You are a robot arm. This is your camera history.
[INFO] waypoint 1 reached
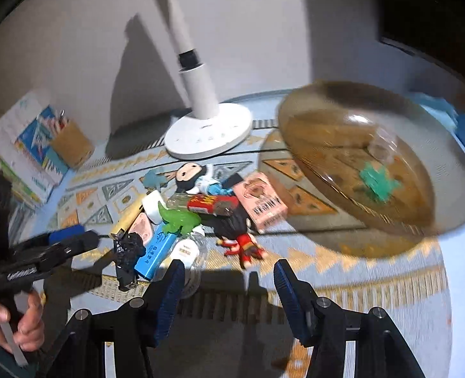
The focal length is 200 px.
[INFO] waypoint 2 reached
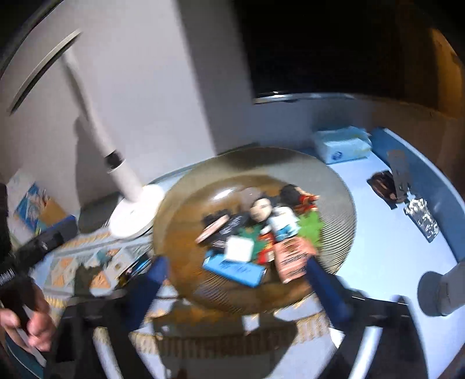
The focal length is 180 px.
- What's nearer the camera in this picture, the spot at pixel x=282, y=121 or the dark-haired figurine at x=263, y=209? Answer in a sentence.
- The dark-haired figurine at x=263, y=209 sits closer.
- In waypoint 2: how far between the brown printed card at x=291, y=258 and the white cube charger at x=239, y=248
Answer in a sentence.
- It's about 61 millimeters.
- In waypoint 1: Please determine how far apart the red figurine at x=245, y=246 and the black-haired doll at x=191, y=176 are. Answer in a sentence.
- I get 100 millimeters.
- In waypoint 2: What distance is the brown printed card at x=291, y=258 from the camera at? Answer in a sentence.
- The brown printed card at x=291, y=258 sits about 192 millimeters away.
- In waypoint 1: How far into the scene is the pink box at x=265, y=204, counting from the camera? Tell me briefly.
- Looks like 194 millimeters.
